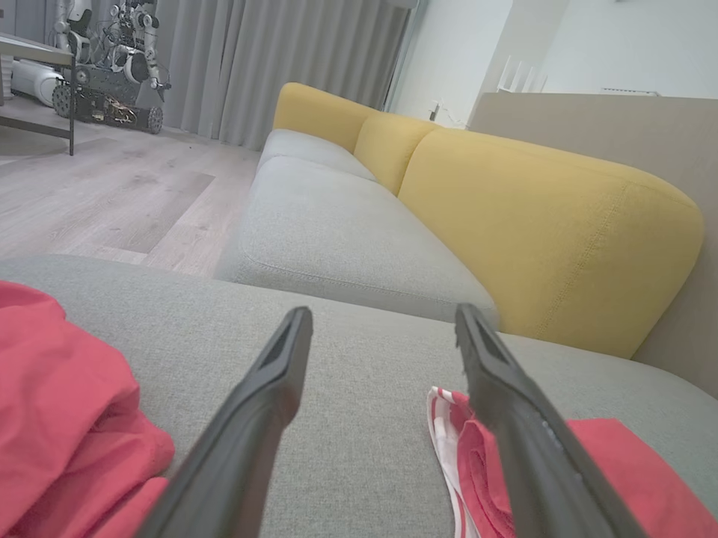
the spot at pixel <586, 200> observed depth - 0.674 m
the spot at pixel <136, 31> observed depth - 2.701 m
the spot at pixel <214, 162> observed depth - 2.620 m
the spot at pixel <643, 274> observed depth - 0.668 m
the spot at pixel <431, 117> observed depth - 2.325 m
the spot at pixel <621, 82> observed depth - 1.303 m
